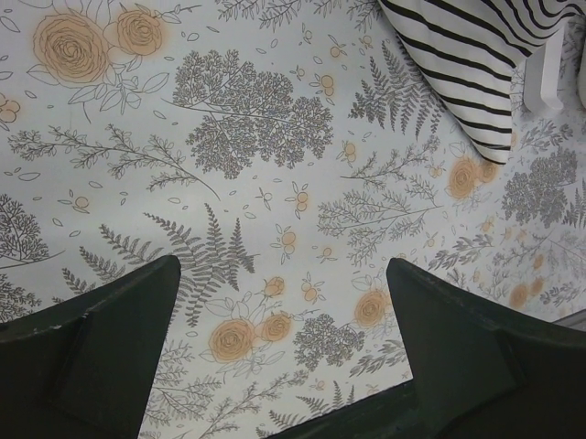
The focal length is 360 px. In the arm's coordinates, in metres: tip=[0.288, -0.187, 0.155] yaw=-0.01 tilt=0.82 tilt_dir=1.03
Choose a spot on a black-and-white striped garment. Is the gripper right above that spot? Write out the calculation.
Black-and-white striped garment: at (467, 45)
Spot straight below the gripper: (198, 215)
Offset right in the picture ≈ 0.254 m
Offset up in the picture ≈ 0.147 m
Picture right, in the arm's axes = (cos(yaw), sin(yaw)) = (cos(-0.01), sin(-0.01)) = (1.000, -0.010)
Picture up, in the arm's axes = (-sin(yaw), cos(yaw)) = (0.010, 1.000)
Move = offset right × picture right + offset up × picture up = 0.254 × (1.000, -0.010) + 0.147 × (0.010, 1.000) = (0.255, 0.144) m
Goal = tip + move = (0.288, -0.187) + (0.255, 0.144) = (0.543, -0.043) m
Length of the move = √(0.255² + 0.144²) = 0.293 m
Lined up (within 0.02 m)? 0.293 ≥ 0.02, so no
